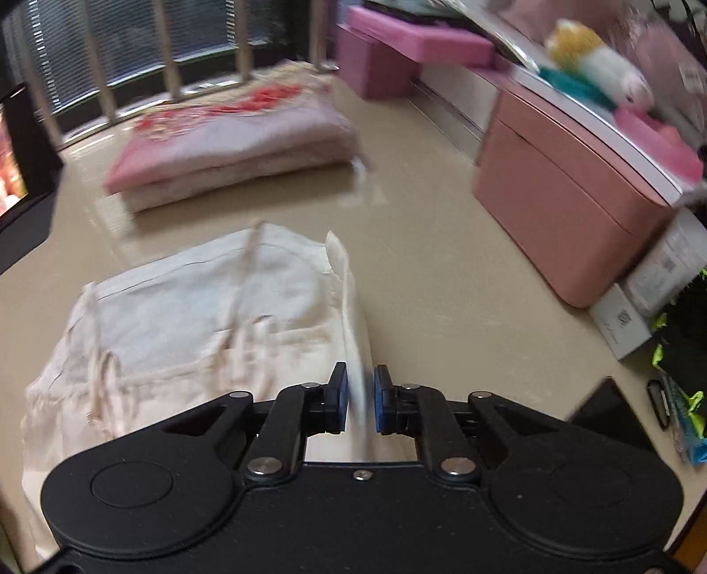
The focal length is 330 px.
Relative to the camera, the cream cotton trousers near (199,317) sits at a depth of 0.22 m.
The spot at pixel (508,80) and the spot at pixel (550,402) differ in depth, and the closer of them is the spot at pixel (550,402).
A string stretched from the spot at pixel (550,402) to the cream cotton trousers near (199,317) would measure 0.27 m.
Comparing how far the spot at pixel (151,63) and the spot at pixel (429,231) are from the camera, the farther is the spot at pixel (151,63).
